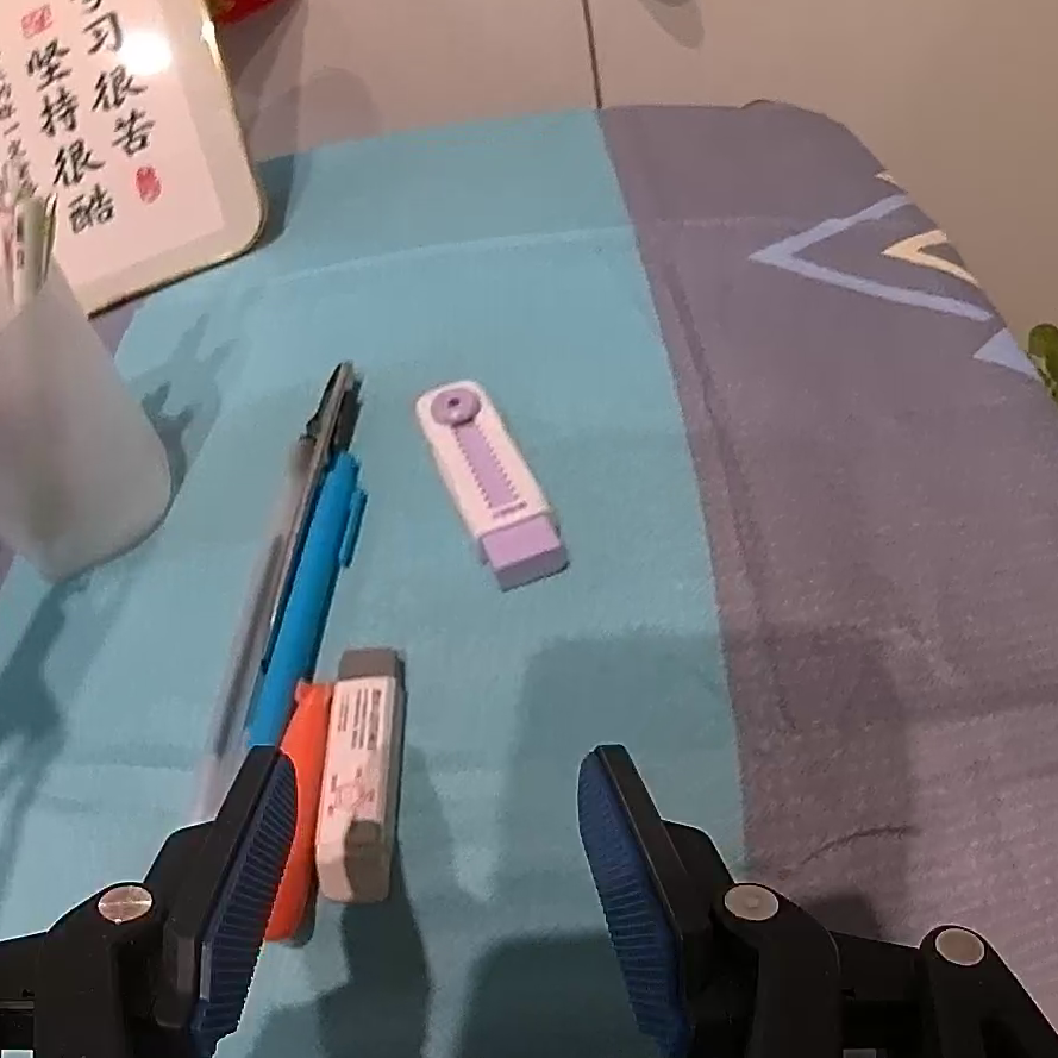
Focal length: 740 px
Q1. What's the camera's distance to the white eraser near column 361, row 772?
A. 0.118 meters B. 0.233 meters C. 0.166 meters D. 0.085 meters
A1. C.

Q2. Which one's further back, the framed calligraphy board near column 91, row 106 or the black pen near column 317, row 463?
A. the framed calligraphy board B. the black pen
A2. A.

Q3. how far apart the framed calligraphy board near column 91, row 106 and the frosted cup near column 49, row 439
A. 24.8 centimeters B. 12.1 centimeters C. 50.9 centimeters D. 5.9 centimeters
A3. A.

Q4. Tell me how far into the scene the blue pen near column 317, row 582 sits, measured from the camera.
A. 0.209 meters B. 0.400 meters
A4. A.

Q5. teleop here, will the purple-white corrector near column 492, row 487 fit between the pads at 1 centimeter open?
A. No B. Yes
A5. A.

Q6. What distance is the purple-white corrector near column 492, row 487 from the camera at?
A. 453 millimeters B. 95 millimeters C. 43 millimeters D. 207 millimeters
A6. D.

